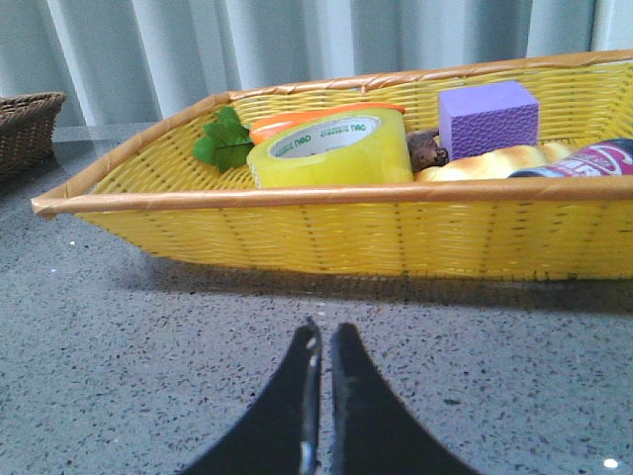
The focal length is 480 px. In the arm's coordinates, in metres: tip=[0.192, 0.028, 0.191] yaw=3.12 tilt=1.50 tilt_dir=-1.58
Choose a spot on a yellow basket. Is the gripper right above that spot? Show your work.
Yellow basket: at (526, 228)
Where the gripper would land: below the picture
Offset right in the picture ≈ 0.092 m
Offset up in the picture ≈ 0.106 m
Picture right, in the arm's axes = (cos(yaw), sin(yaw)) = (cos(3.12), sin(3.12)) = (-1.000, 0.022)
Picture up, in the arm's axes = (-sin(yaw), cos(yaw)) = (-0.022, -1.000)
Move = offset right × picture right + offset up × picture up = 0.092 × (-1.000, 0.022) + 0.106 × (-0.022, -1.000) = (-0.094, -0.104) m
Goal = tip + move = (0.192, 0.028) + (-0.094, -0.104) = (0.098, -0.076) m
Distance to move = √((-0.094)² + (-0.104)²) = 0.140 m
Lined up (within 0.02 m)? 0.140 ≥ 0.02, so no
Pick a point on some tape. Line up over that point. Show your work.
Tape: at (357, 147)
Where the gripper would land: below the picture
Offset right in the picture ≈ 0.025 m
Offset up in the picture ≈ 0.203 m
Picture right, in the arm's axes = (cos(yaw), sin(yaw)) = (cos(3.12), sin(3.12)) = (-1.000, 0.022)
Picture up, in the arm's axes = (-sin(yaw), cos(yaw)) = (-0.022, -1.000)
Move = offset right × picture right + offset up × picture up = 0.025 × (-1.000, 0.022) + 0.203 × (-0.022, -1.000) = (-0.029, -0.202) m
Goal = tip + move = (0.192, 0.028) + (-0.029, -0.202) = (0.163, -0.174) m
Distance to move = √((-0.029)² + (-0.202)²) = 0.204 m
Lined up to begin with (within 0.02 m)? 0.204 ≥ 0.02, so no
